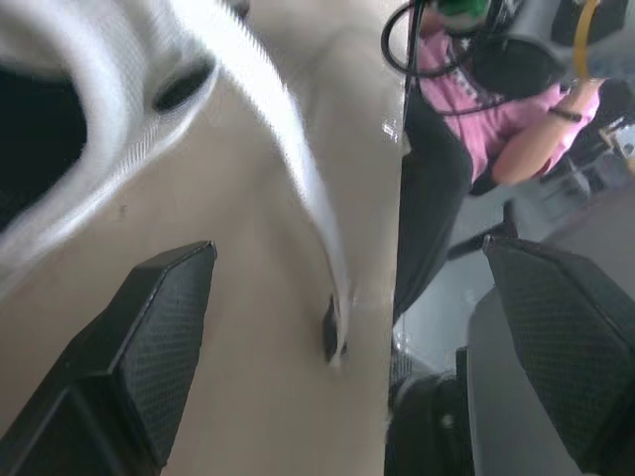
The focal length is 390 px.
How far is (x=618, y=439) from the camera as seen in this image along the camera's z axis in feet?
0.201

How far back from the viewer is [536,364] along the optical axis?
0.263 ft

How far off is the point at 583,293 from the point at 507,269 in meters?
0.027

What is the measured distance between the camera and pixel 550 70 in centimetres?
27.7

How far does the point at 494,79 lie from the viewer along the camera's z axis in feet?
0.968

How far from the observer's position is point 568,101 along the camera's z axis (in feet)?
3.043

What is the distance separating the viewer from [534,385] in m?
0.082

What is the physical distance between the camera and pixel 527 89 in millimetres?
291

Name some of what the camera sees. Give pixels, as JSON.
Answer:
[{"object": "hanging strap", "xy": [297, 149]}]

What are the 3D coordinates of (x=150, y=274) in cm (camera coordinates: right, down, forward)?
(-3.1, 0.7, 7.2)

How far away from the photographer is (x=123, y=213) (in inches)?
4.77

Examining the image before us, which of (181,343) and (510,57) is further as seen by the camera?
(510,57)

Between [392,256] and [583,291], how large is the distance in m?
0.148

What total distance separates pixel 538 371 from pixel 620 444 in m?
0.019

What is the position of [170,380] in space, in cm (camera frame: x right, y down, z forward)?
(-2.8, 2.7, 7.3)

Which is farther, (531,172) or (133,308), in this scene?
(531,172)

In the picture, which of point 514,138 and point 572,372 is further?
point 514,138

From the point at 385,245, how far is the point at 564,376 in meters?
0.144
